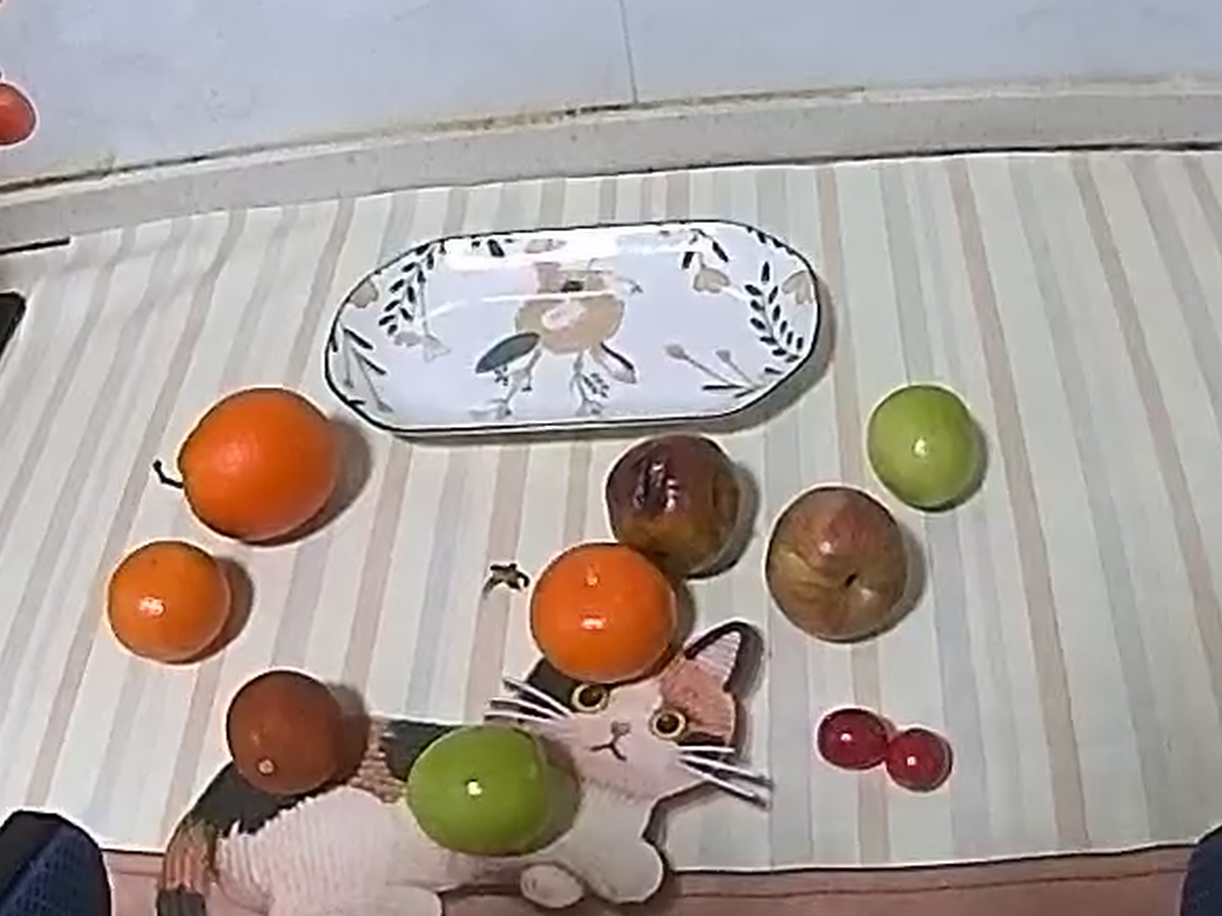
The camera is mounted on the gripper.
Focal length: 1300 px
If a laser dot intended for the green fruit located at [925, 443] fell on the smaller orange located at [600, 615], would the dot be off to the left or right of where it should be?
Left
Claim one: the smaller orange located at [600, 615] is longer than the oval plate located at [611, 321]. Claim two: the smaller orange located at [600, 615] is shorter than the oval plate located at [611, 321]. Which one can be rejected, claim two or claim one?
Claim one
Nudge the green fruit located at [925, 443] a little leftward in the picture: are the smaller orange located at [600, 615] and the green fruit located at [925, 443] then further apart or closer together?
Closer together
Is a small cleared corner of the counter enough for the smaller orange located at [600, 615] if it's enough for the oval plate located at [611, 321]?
Yes
